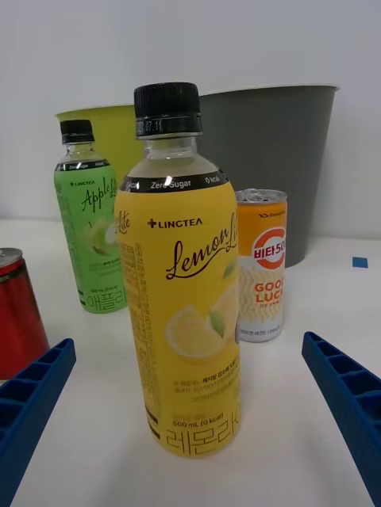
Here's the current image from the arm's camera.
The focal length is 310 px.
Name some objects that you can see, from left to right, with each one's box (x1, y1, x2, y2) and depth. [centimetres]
- red can: [0, 248, 49, 379]; 25.8 cm
- green bottle: [54, 120, 126, 314]; 30.5 cm
- yellow-green bin: [56, 105, 144, 185]; 41.4 cm
- yellow bottle: [115, 83, 241, 457]; 13.3 cm
- gray bin: [198, 86, 337, 266]; 35.6 cm
- orange and white can: [236, 189, 287, 342]; 24.3 cm

